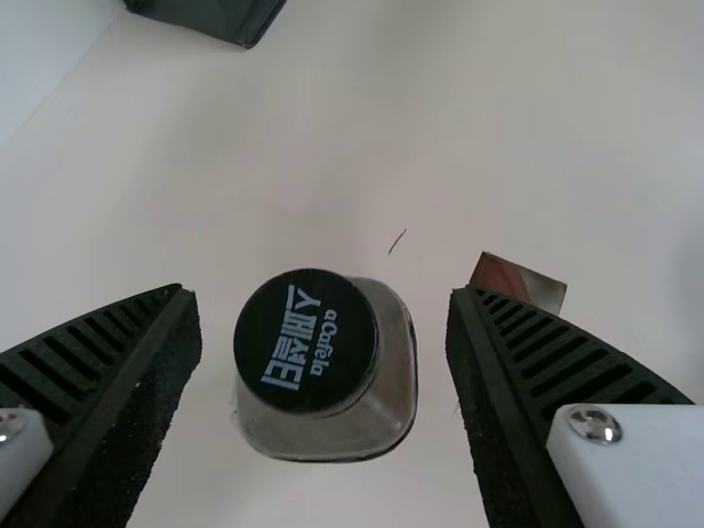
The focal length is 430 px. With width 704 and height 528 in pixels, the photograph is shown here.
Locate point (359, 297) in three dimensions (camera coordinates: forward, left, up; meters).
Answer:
(0.116, -0.002, -0.011)

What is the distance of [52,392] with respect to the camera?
0.251 feet

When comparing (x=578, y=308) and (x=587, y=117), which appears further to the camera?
(x=587, y=117)

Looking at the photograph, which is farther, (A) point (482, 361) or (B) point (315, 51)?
(B) point (315, 51)

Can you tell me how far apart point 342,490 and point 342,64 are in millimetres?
316

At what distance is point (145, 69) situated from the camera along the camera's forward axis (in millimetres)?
365

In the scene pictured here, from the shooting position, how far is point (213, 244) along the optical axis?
304 mm

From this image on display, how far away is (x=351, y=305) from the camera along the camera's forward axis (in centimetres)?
11.5

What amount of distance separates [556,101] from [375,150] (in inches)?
5.86

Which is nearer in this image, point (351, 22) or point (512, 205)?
point (512, 205)

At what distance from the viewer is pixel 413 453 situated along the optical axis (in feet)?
0.825

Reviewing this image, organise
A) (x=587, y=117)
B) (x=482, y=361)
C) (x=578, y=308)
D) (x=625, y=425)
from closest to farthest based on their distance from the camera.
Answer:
1. (x=625, y=425)
2. (x=482, y=361)
3. (x=578, y=308)
4. (x=587, y=117)

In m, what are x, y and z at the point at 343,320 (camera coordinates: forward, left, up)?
(0.113, 0.002, -0.017)

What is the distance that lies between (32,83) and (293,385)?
381 mm

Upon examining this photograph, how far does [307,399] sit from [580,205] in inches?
10.72

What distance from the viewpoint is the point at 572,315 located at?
0.908 feet

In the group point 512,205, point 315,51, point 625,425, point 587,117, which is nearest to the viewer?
point 625,425

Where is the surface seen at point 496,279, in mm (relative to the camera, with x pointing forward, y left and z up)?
(287, -97, -15)

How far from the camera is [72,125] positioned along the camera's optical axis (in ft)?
1.136

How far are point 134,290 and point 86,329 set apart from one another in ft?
0.722

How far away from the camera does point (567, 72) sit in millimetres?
346

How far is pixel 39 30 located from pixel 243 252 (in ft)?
0.810

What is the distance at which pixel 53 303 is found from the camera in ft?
0.963
